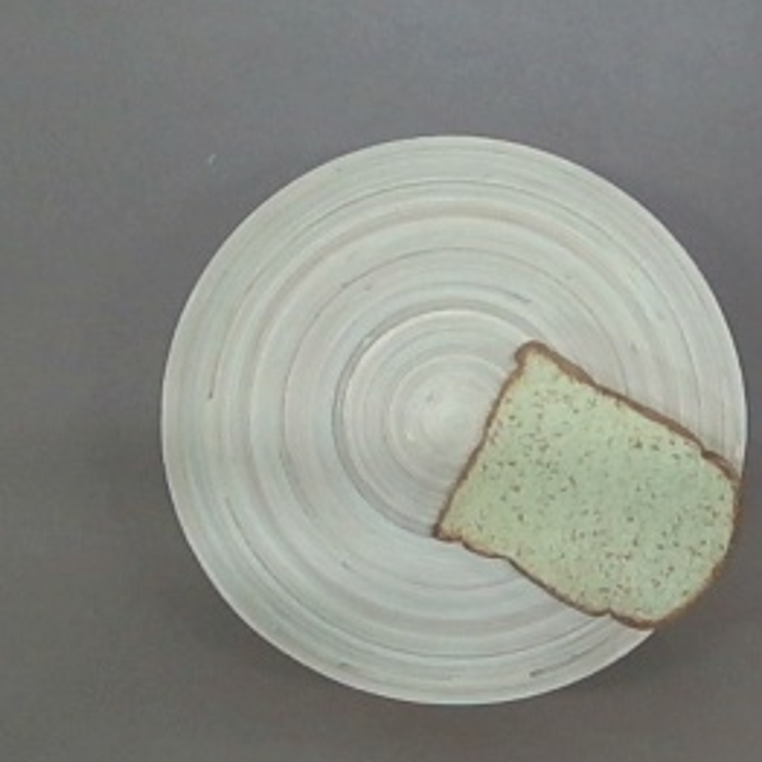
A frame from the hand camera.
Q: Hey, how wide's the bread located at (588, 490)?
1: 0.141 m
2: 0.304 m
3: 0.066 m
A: 1: 0.141 m
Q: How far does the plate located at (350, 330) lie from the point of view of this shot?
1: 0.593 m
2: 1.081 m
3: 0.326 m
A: 1: 0.593 m
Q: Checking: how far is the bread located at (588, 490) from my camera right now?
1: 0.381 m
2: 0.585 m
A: 2: 0.585 m
